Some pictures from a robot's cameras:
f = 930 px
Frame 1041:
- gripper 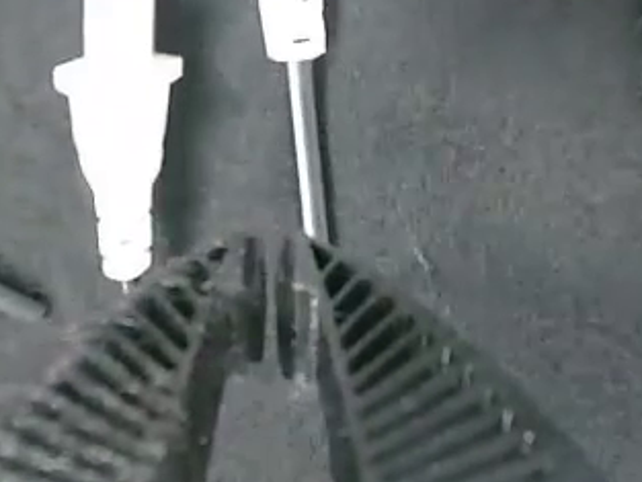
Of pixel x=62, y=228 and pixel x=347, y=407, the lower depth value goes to pixel x=347, y=407.
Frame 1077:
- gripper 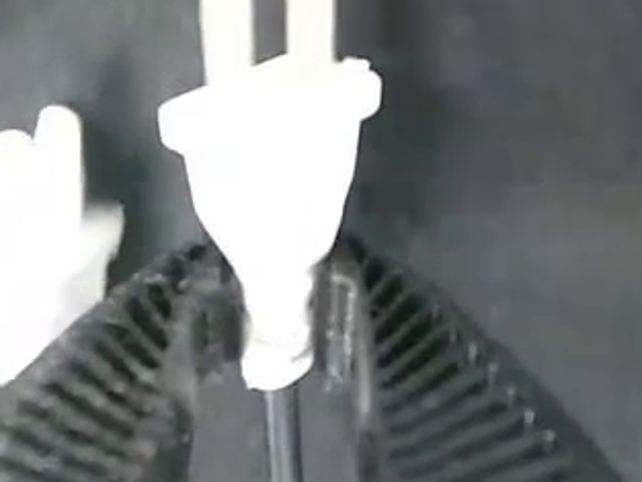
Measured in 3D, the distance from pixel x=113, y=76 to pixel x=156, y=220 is 22 mm.
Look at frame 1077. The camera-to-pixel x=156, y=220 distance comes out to 137 mm.
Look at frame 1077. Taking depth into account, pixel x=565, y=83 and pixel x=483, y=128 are 12 mm apart.
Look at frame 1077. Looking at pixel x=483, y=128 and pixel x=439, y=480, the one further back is pixel x=483, y=128.
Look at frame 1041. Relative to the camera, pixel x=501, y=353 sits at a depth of 183 mm.
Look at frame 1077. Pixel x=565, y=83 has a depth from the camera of 123 mm.
